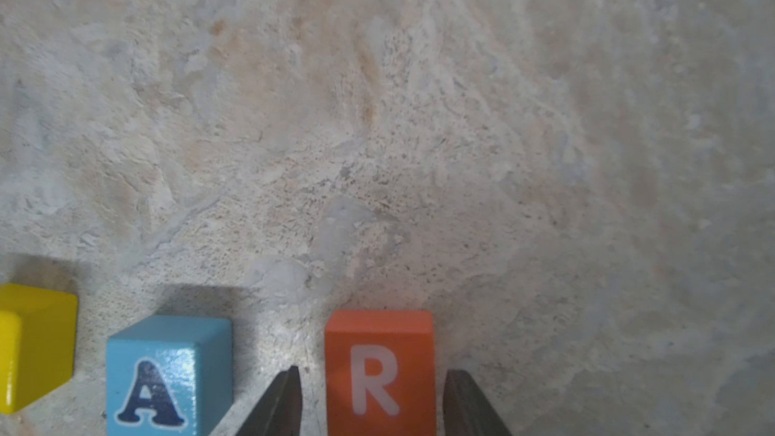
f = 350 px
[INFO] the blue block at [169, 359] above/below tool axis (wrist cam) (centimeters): up by 0.2
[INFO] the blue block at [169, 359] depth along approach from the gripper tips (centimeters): 0.6
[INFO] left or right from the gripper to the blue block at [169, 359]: left
